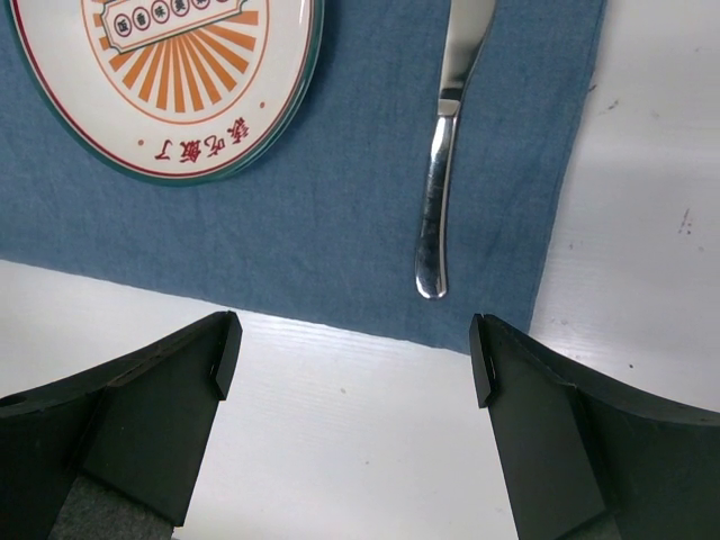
The gripper needs to line up with the plate at <169, 79>; what side-to-side move does that take?
4.7 inches left.

Give me the range from the camera to the plate at <169, 79>.
10.6 inches.

how far ahead along the gripper direction is the knife at <444, 169>
4.7 inches.

Is the knife at <444, 169> left or right of the gripper, and by how much?
1.8 inches right.

